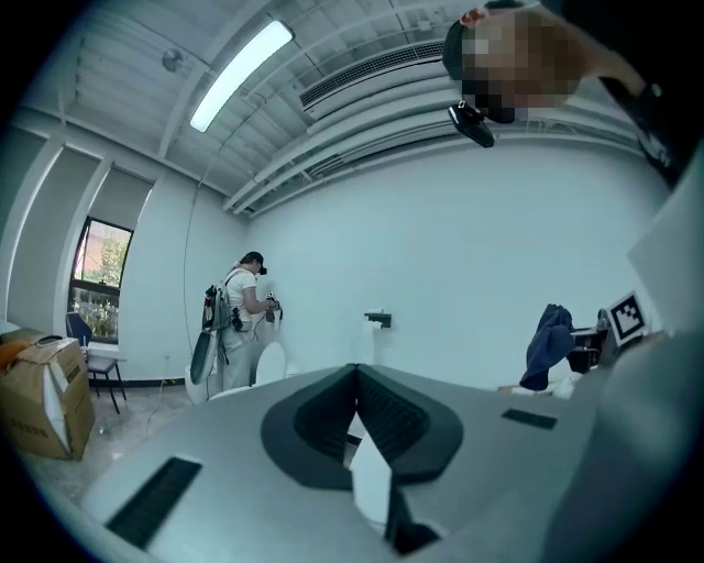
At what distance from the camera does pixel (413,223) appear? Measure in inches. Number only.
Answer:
45.7
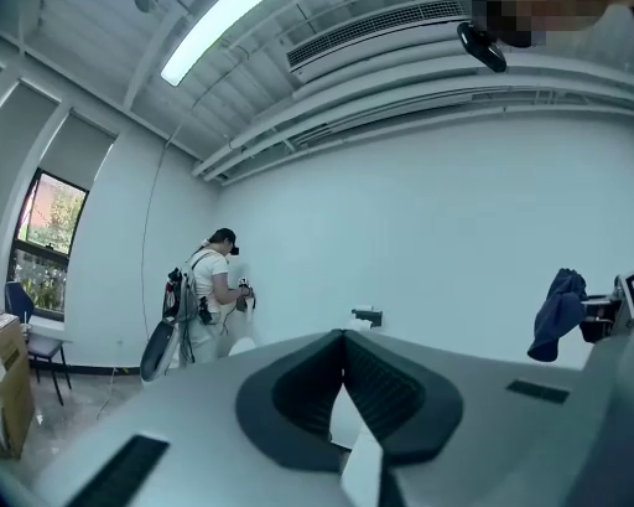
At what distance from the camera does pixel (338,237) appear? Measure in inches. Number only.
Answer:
52.9
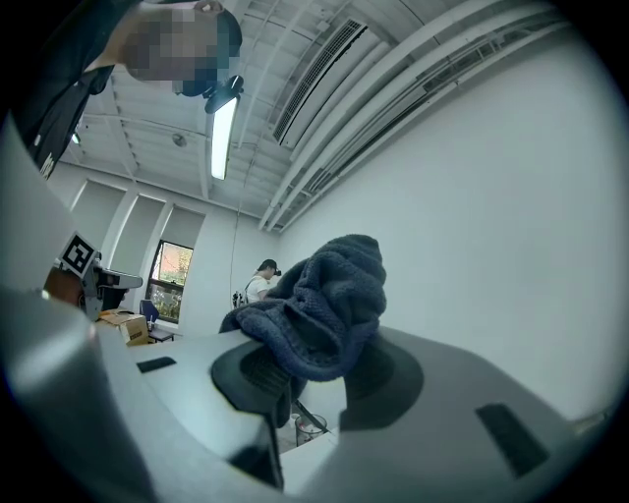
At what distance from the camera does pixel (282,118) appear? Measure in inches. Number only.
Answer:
42.3
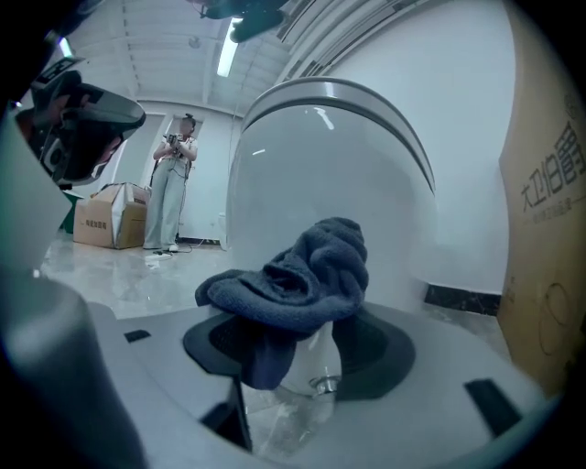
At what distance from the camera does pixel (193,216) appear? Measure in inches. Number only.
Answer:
80.9
